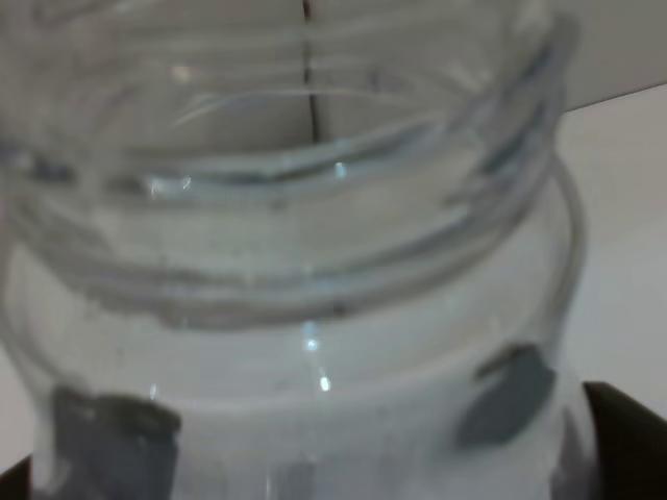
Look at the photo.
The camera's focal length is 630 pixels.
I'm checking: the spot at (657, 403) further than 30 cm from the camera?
nope
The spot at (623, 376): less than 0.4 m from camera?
yep
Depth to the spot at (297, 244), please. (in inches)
The depth is 10.4 in.
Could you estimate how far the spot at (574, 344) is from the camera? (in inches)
The camera is 7.7 in from the spot at (574, 344).
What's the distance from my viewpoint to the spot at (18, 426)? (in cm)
About 18.2 cm.
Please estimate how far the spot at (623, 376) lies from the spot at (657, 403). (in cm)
About 1.2 cm apart.
